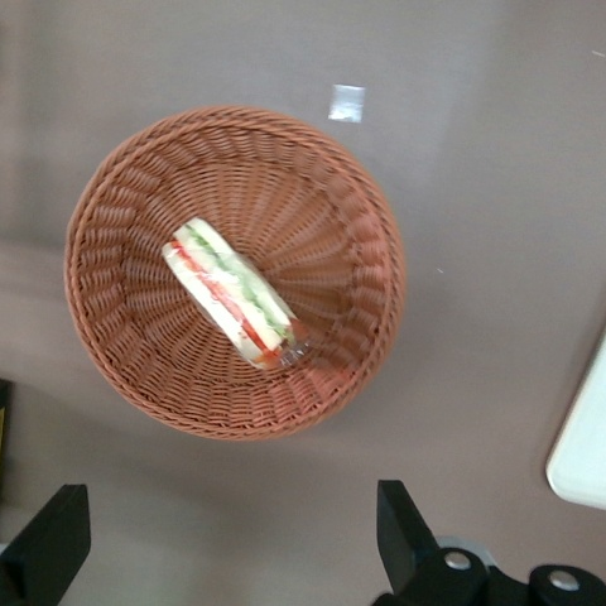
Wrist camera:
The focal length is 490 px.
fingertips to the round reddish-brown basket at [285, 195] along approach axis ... 11.8 inches.
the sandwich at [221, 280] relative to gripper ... Left by 0.9 inches, up by 1.5 inches, forward by 9.5 inches.
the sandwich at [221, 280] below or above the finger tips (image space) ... Above.
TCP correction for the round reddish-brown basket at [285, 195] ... Right by 1.2 inches, up by 4.3 inches.
